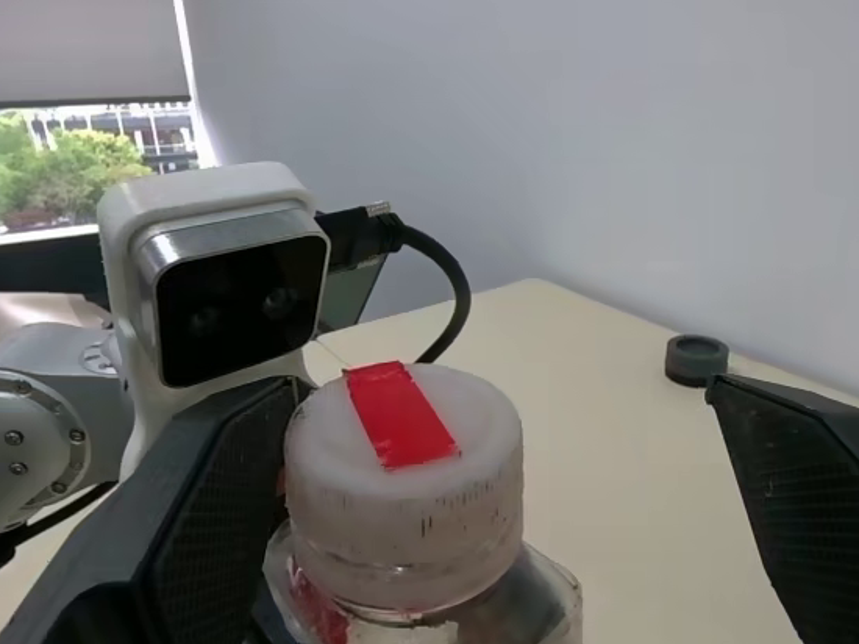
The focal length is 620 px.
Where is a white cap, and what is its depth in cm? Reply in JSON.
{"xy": [419, 536], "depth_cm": 8.4}
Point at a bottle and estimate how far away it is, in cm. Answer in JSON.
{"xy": [408, 583], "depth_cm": 8.7}
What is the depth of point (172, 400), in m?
0.14
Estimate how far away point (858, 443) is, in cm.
7.1
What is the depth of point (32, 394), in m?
0.20
